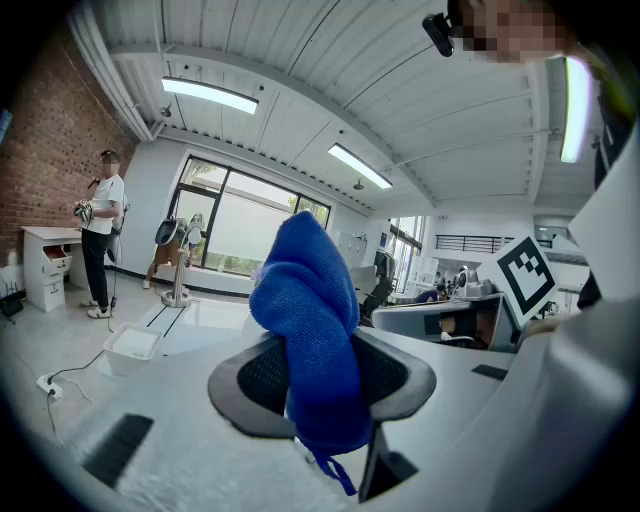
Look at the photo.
Operator: the depth at the surface at <364, 230>? (Unit: m)
Robot: Roughly 4.33 m.
Operator: Camera distance of the surface at <246, 278>? (Unit: m)
Robot: The surface at <246, 278> sits about 2.95 m away.
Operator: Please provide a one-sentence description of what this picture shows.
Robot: A wide-angle view from a gripper shows a blue fabric item held between dark jaws in a bright room with a brick wall, large windows and people standing nearby.
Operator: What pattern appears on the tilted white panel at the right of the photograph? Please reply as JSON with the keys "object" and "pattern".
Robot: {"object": "tilted white panel", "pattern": "black-and-white square fiducial marker"}
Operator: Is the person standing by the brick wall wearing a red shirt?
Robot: No, the shirt is white.
Operator: I'd like the distance from the camera to the cloth seen at <308, 331>. (Unit: m)
Robot: The camera is 0.09 m from the cloth seen at <308, 331>.
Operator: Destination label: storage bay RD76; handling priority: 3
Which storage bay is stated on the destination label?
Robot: Storage bay RD76
